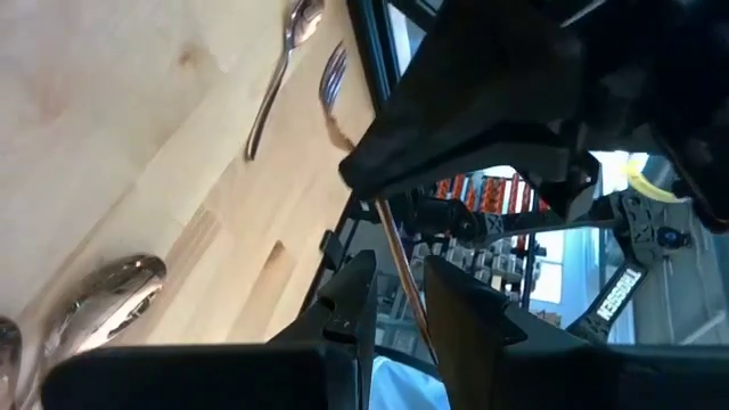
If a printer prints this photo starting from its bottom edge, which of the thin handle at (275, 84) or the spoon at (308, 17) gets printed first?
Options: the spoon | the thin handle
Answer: the thin handle
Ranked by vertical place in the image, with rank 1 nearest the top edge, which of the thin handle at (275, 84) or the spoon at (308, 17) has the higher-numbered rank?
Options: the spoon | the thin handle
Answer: the thin handle
